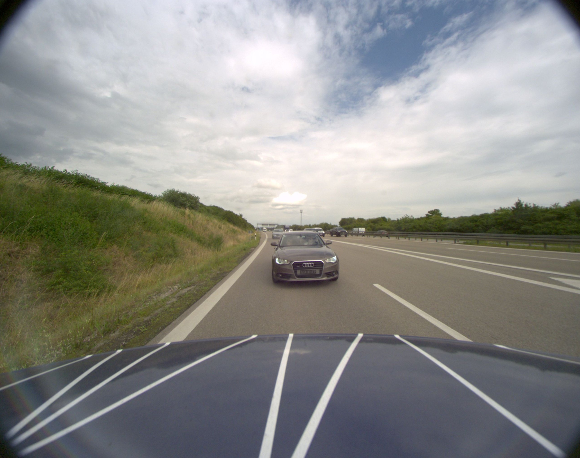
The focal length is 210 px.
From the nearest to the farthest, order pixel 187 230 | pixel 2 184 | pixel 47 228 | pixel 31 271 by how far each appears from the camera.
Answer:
pixel 31 271, pixel 47 228, pixel 2 184, pixel 187 230

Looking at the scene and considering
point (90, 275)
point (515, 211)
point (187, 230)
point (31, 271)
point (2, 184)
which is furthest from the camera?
point (515, 211)

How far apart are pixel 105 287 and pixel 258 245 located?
14.1 meters

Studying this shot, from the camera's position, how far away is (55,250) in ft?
21.1

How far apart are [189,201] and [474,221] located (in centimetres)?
5782

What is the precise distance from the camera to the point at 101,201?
11.9 metres

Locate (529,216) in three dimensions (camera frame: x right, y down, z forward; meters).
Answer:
(33.50, -1.80, 28.44)

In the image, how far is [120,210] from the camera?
41.5ft

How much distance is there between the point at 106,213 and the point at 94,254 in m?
4.19

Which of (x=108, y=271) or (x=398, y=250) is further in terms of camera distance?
(x=398, y=250)

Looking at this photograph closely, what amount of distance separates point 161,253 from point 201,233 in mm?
11817

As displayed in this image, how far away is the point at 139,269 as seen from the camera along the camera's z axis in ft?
28.7

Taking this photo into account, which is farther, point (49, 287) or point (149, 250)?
point (149, 250)

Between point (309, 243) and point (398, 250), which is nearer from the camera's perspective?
point (309, 243)

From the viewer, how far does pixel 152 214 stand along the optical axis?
1697 centimetres

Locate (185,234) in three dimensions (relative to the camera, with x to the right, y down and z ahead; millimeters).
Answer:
(-8524, 417, 16788)

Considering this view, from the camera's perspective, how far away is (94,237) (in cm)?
846

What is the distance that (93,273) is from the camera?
6271mm

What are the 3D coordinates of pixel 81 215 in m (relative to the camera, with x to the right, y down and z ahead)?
(-9.30, -0.62, 9.25)

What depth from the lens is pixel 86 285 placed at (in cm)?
586

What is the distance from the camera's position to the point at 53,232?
7114mm

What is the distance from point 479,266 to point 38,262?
14.9m

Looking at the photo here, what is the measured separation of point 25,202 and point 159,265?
5003 mm
